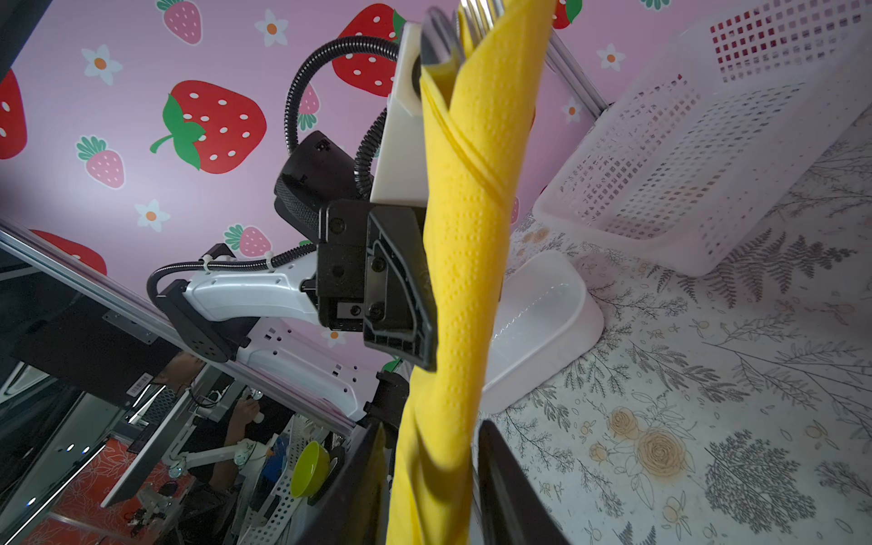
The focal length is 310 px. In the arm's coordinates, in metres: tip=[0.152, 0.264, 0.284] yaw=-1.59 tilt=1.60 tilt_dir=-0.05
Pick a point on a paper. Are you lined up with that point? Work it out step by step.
Paper: pixel (471, 236)
Where the gripper would land if lowered straight down: (427, 440)
Offset right in the image ≈ 0.052 m
Offset up in the image ≈ 0.003 m
Image right, in the arm's axes = (cos(yaw), sin(yaw)) = (cos(-1.59), sin(-1.59)) = (-0.019, -1.000)
Image up, in the arm's axes = (-sin(yaw), cos(yaw)) = (1.000, -0.019)
Move = offset right * image right + offset up * image up = 0.052 * (-0.019, -1.000) + 0.003 * (1.000, -0.019) = (0.002, -0.052) m
New position = tip + move = (0.152, 0.264) + (0.002, -0.052) = (0.154, 0.212) m
Distance to move = sqrt(0.002^2 + (-0.052)^2) = 0.052 m
Lined up (within 0.02 m)? 0.052 >= 0.02, so no
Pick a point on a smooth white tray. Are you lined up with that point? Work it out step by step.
Smooth white tray: pixel (543, 320)
Where the gripper would land if lowered straight down: (427, 440)
Offset right in the image ≈ -0.013 m (as if seen from straight overhead; perspective puts the point's pixel right of the landing spot)
Offset up in the image ≈ 0.342 m
Image right, in the arm's axes = (cos(yaw), sin(yaw)) = (cos(-1.59), sin(-1.59)) = (-0.019, -1.000)
Image up, in the arm's axes = (-sin(yaw), cos(yaw)) = (1.000, -0.019)
Move = offset right * image right + offset up * image up = -0.013 * (-0.019, -1.000) + 0.342 * (1.000, -0.019) = (0.342, 0.007) m
New position = tip + move = (0.152, 0.264) + (0.342, 0.007) = (0.494, 0.271) m
Distance to move = sqrt(0.342^2 + 0.007^2) = 0.342 m
Lined up (within 0.02 m)? 0.342 >= 0.02, so no
